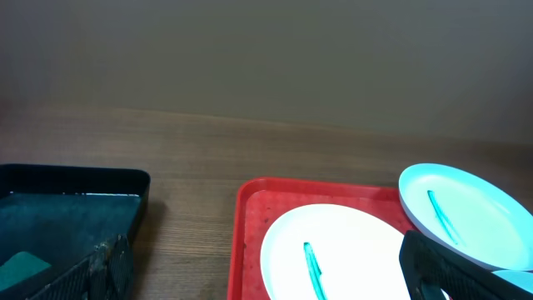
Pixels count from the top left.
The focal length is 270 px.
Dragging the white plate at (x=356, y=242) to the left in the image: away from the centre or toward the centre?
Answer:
Toward the centre
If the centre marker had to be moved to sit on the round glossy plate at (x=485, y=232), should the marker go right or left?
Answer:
Right
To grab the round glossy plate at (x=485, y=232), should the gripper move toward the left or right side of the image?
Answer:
Right
